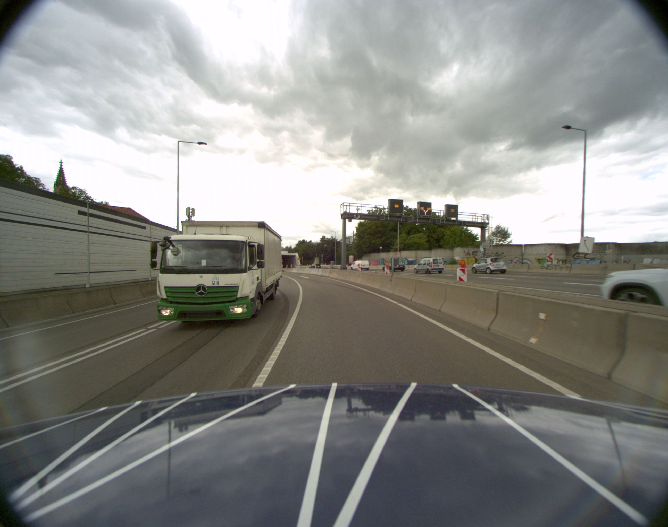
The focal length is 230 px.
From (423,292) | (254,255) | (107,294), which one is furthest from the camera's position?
(107,294)

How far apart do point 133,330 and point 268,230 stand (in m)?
5.00

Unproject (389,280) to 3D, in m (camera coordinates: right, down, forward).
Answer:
(2.67, 0.69, 11.53)

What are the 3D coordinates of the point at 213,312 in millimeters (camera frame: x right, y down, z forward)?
(-3042, 1167, 5859)

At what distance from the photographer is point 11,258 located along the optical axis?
850 centimetres

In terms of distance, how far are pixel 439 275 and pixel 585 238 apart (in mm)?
10827

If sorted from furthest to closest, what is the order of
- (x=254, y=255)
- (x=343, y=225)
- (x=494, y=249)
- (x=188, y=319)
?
(x=494, y=249)
(x=343, y=225)
(x=254, y=255)
(x=188, y=319)

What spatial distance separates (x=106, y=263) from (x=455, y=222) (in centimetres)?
2998

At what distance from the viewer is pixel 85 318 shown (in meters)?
8.91

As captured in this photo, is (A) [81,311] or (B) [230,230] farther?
(A) [81,311]

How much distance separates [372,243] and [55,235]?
61674mm

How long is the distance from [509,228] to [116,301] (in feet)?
272

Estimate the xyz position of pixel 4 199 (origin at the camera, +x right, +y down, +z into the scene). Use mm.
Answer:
(-11667, -2340, 8266)

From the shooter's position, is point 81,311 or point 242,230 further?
point 81,311

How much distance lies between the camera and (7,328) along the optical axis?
284 inches

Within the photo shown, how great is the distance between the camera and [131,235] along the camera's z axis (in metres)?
14.4

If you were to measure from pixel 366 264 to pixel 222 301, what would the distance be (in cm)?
3833

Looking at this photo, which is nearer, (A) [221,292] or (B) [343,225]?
(A) [221,292]

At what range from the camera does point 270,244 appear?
901cm

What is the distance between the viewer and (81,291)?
1110cm

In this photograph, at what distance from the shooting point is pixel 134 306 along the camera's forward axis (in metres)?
11.4

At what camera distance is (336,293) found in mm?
12681

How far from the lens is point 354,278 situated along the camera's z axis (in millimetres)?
18475
